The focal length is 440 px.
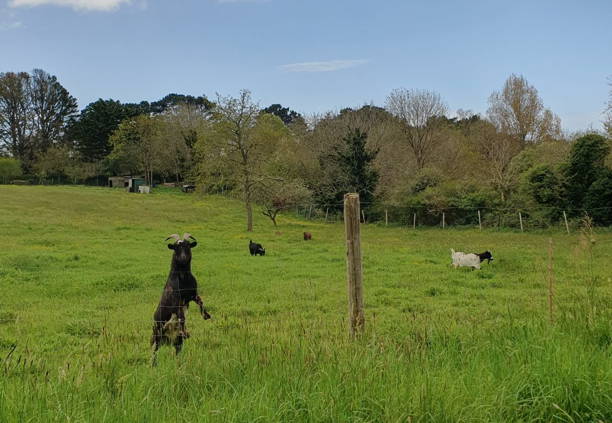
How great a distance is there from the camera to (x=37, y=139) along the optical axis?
72.2 meters

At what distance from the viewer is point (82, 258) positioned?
17.8 metres

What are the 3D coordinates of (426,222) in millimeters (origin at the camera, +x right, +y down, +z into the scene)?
(9792, 866, 35253)

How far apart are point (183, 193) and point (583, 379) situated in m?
58.8

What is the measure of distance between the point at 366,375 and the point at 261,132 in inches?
1845

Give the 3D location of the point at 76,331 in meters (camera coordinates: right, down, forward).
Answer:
(-4.29, 2.24, 8.23)

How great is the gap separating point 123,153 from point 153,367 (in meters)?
69.1

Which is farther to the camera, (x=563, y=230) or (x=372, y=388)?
(x=563, y=230)

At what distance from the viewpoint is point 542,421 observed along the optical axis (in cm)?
312

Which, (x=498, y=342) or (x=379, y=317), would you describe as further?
(x=379, y=317)

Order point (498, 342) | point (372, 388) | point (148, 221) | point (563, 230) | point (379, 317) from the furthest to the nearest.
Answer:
point (148, 221)
point (563, 230)
point (379, 317)
point (498, 342)
point (372, 388)

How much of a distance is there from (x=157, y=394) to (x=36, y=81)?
88069 millimetres

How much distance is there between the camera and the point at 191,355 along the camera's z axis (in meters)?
4.31

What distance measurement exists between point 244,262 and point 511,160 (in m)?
30.9

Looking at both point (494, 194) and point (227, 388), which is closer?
point (227, 388)

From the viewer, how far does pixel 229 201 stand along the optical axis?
166 feet

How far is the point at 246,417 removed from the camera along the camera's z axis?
3022mm

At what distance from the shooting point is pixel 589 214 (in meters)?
28.2

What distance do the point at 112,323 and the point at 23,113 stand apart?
262 feet

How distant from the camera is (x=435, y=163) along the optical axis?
48.7 metres

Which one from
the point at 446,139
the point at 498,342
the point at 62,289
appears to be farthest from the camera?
the point at 446,139

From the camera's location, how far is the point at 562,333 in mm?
4403

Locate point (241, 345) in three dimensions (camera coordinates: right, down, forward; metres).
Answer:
(-0.67, 1.40, 4.55)
